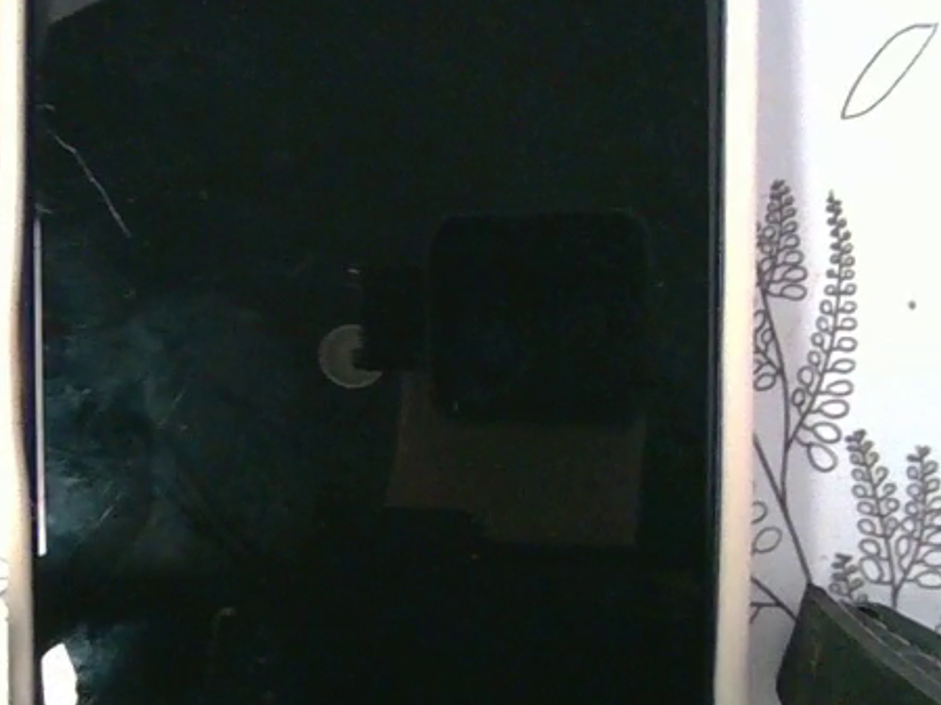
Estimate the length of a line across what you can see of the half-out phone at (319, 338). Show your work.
Actual size ~ 7.5 cm
Endpoints: (15, 338), (745, 338)
Size in pixels = 745 - 15 = 730 px
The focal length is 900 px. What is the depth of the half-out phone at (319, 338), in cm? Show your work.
Depth = focal length * actual size / size in pixels = 900 * 7.5 / 730 = 9.2 cm
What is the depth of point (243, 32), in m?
0.092
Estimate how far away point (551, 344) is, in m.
0.090
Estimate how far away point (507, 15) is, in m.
0.089
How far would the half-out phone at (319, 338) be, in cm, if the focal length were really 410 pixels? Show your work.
Depth = focal length * actual size / size in pixels = 410 * 7.5 / 730 = 4.2 cm
